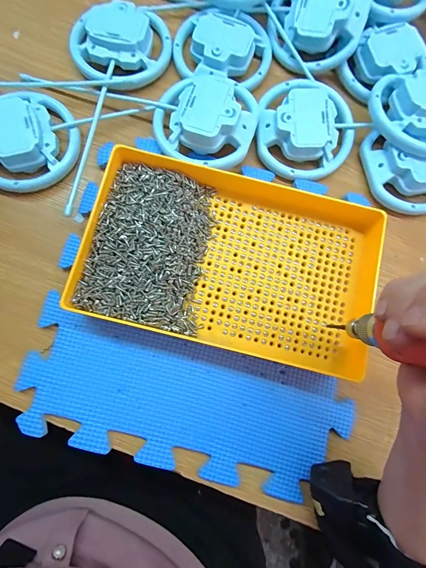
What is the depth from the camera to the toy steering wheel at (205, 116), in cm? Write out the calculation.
Edges: (152, 121), (257, 121)
Real size across the view ≈ 10.3 cm
Apparent size = 257 − 152 = 105 px
Focal length ≈ 290 px
Distance = focal length × real size ÷ apparent size = 290 × 10.3 ÷ 105 = 28.4 cm
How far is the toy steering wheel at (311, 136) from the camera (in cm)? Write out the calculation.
Edges: (305, 79), (305, 180)
Real size across the view ≈ 10.1 cm
Apparent size = 180 − 79 = 101 px
Distance = focal length × real size ÷ apparent size = 290 × 10.1 ÷ 101 = 29.0 cm
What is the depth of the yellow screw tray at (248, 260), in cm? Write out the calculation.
Edges: (84, 229), (374, 301)
Real size across the view ≈ 26.5 cm
Apparent size = √((374 − 84)² + (301 − 229)²) = 299 px
Distance = focal length × real size ÷ apparent size = 290 × 26.5 ÷ 299 = 25.7 cm
